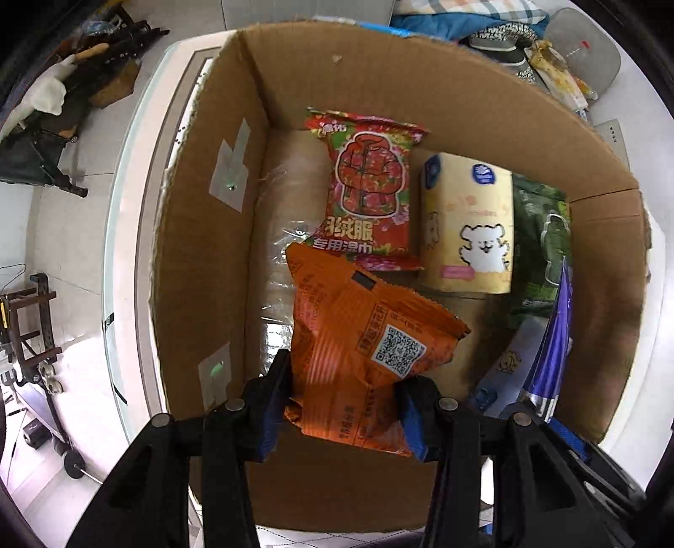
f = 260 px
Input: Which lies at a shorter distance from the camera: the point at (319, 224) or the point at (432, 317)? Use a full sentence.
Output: The point at (319, 224) and the point at (432, 317) differ in depth, and the closer of them is the point at (432, 317).
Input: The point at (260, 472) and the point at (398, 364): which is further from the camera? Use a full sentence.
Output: Between the point at (260, 472) and the point at (398, 364), the greater distance from the camera belongs to the point at (260, 472).
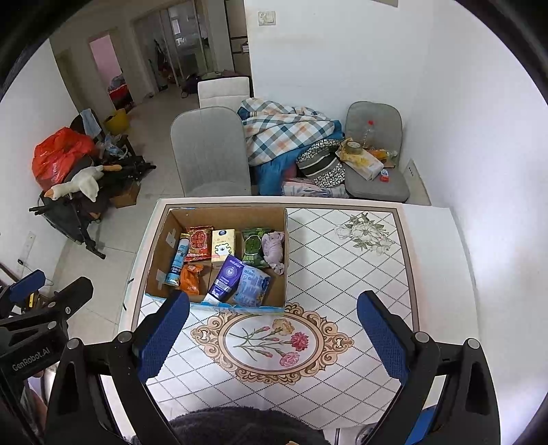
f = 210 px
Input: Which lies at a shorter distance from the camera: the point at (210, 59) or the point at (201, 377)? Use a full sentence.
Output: The point at (210, 59) and the point at (201, 377) differ in depth, and the closer of them is the point at (201, 377).
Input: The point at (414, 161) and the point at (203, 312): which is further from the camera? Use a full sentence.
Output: Between the point at (414, 161) and the point at (203, 312), the greater distance from the camera belongs to the point at (414, 161).
